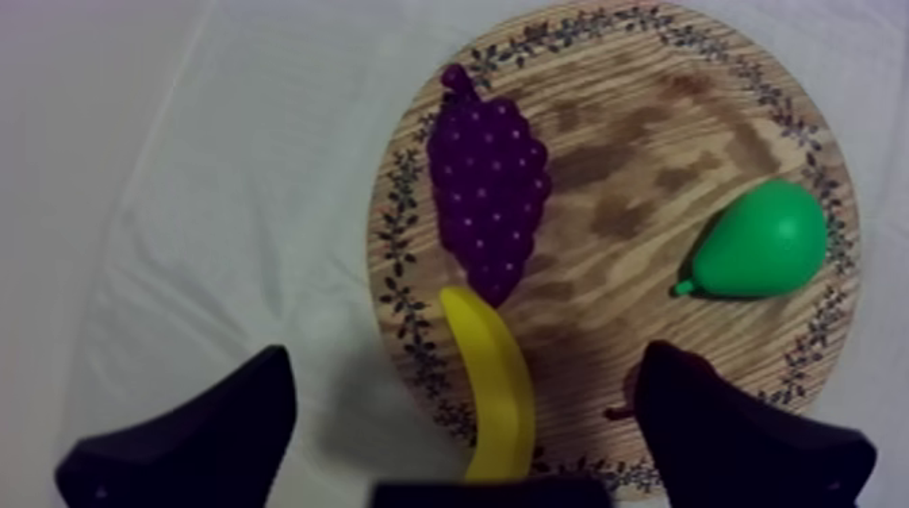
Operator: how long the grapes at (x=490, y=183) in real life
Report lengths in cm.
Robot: 11.9 cm
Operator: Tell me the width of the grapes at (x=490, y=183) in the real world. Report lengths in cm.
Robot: 6.6 cm
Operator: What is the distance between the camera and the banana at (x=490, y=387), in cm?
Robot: 28.4 cm
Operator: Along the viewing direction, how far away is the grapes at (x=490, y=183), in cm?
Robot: 28.0 cm
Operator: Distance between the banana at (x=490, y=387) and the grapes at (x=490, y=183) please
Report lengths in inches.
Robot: 4.4 in
